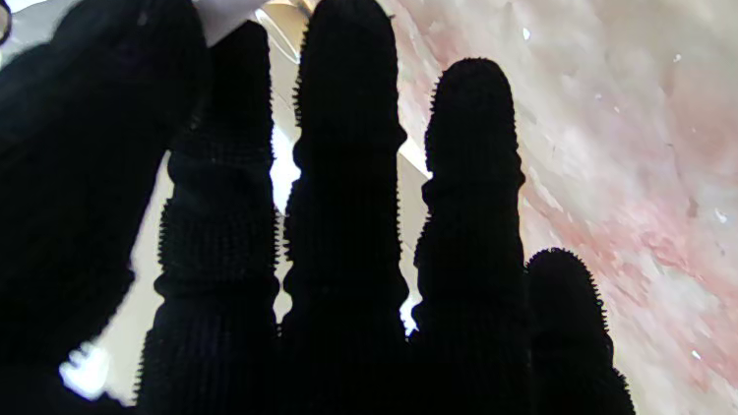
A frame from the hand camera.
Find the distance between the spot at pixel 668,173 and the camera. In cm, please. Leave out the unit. 24.7
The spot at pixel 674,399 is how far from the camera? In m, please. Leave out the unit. 0.351
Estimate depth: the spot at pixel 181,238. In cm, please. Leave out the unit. 10.7
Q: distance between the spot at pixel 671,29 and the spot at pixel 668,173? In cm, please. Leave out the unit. 7.0
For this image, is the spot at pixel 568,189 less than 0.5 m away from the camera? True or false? true
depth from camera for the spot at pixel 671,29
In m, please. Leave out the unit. 0.203
